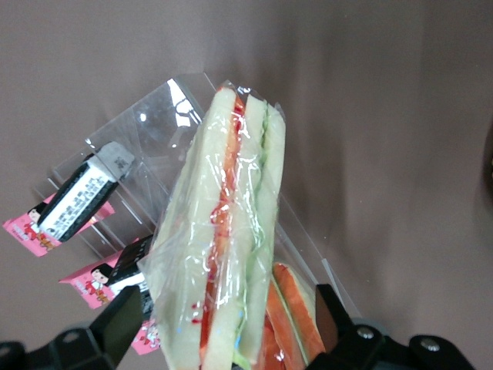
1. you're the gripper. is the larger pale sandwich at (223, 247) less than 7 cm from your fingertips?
Yep
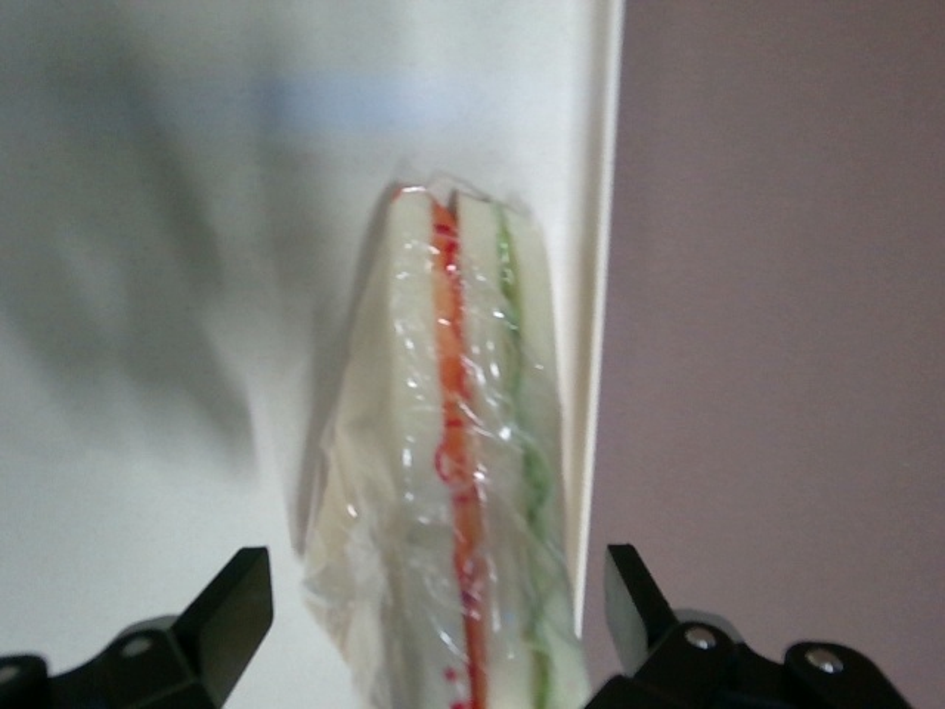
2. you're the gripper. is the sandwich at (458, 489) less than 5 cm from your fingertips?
Yep
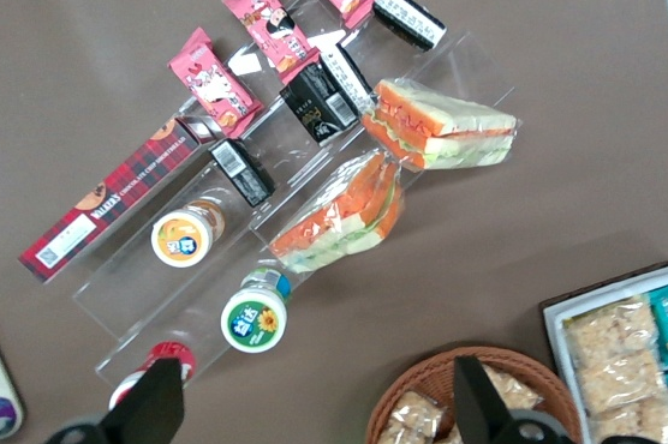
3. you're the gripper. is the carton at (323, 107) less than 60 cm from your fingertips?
Yep
